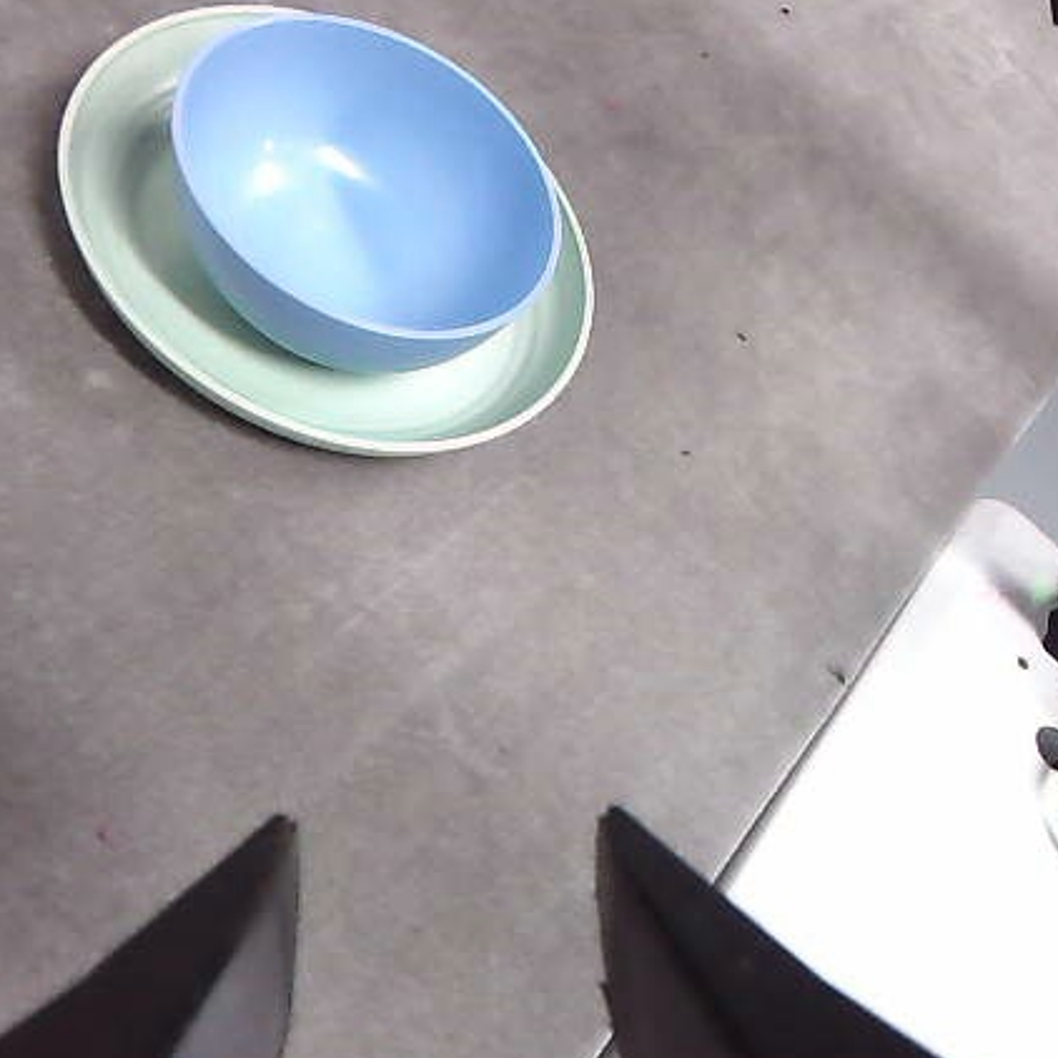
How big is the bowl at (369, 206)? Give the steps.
Physical span ≈ 13.5 cm
Edge pixels: (249, 28), (463, 349)
Span in pixels = √((463 - 249)² + (349 - 28)²) = 386 px
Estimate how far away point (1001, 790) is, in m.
0.449
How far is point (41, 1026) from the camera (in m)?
0.081
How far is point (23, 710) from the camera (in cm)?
31.7
